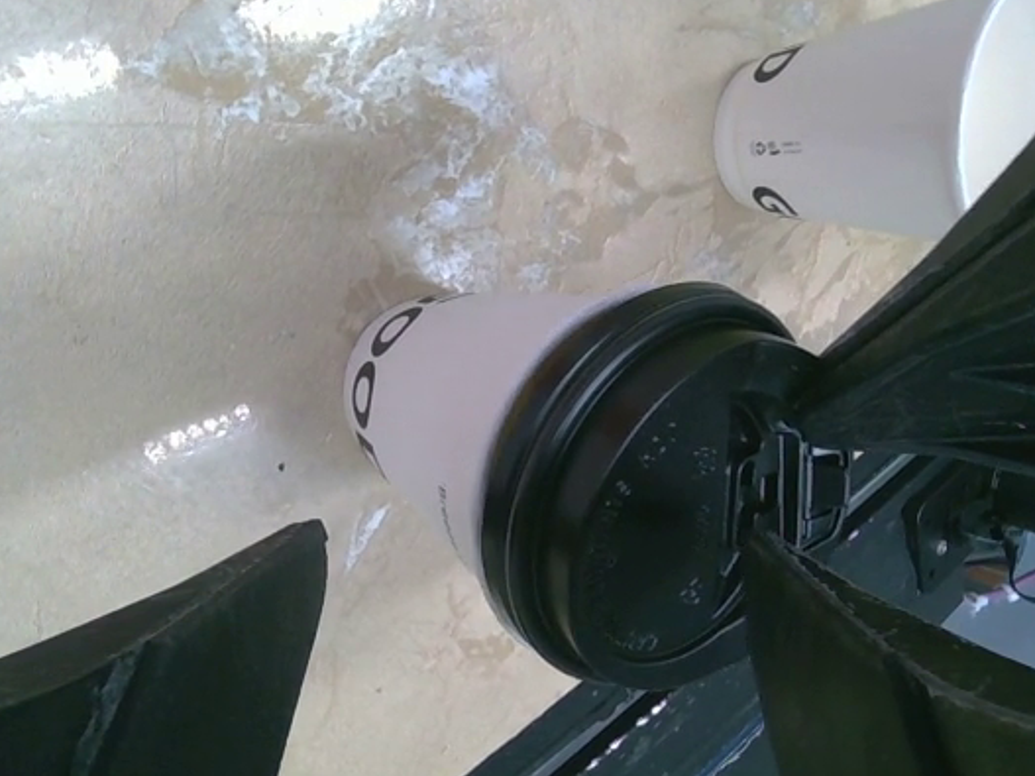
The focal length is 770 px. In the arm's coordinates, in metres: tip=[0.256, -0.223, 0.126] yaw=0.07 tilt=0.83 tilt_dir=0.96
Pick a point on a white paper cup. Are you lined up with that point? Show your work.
White paper cup: pixel (876, 126)
Where the gripper would land if it went straight down: (530, 539)
Gap right in the picture ≈ 0.152 m
Gap up in the picture ≈ 0.092 m
Picture right, in the arm's axes = (cos(yaw), sin(yaw)) = (cos(0.07), sin(0.07)) = (0.998, 0.070)
Picture up, in the arm's axes = (-sin(yaw), cos(yaw)) = (-0.070, 0.998)
Move = gap right × picture right + gap up × picture up = 0.152 × (0.998, 0.070) + 0.092 × (-0.070, 0.998) = (0.145, 0.102) m
Goal = tip + move = (0.256, -0.223) + (0.145, 0.102) = (0.401, -0.121) m
Distance to move = √(0.145² + 0.102²) = 0.177 m
Lined up (within 0.02 m)? 0.177 ≥ 0.02, so no
